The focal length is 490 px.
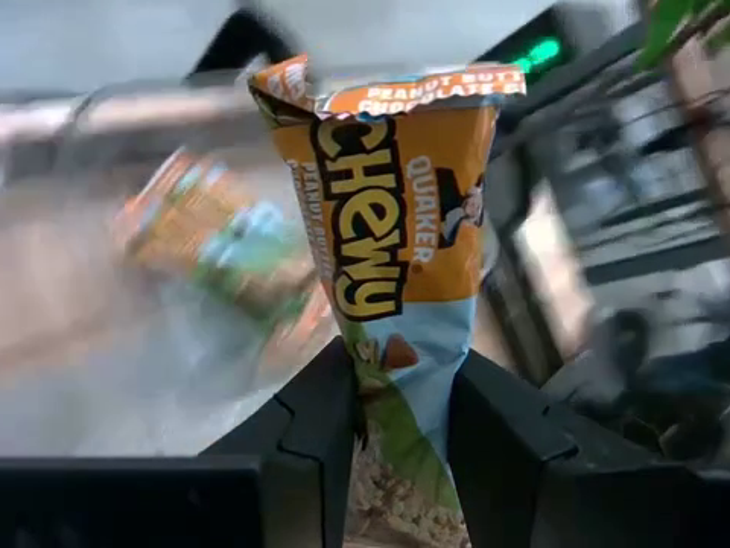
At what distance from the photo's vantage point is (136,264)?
0.30 m

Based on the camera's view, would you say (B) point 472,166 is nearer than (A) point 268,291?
Yes

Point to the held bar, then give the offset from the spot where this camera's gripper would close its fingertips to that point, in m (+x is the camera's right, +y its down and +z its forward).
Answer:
(394,259), offset (-0.004, -0.022, -0.030)

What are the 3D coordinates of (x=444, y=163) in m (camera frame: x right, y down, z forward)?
(0.012, -0.016, 0.073)

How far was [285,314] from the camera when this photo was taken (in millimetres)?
324

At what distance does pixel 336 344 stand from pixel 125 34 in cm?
32.2

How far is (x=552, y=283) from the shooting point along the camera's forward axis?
55.4 centimetres

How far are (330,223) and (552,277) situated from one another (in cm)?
52.7

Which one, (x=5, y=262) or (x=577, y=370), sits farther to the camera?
(x=577, y=370)

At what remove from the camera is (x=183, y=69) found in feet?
1.10

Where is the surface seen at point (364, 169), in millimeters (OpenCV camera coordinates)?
(0, -16, 74)

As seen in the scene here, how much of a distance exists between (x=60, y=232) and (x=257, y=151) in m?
0.15

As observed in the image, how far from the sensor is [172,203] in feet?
0.92

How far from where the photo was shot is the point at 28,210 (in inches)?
10.60

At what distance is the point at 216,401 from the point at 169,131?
178mm

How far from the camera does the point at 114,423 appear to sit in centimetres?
27.1

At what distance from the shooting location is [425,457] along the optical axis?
0.09 meters

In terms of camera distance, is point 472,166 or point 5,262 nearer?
point 472,166
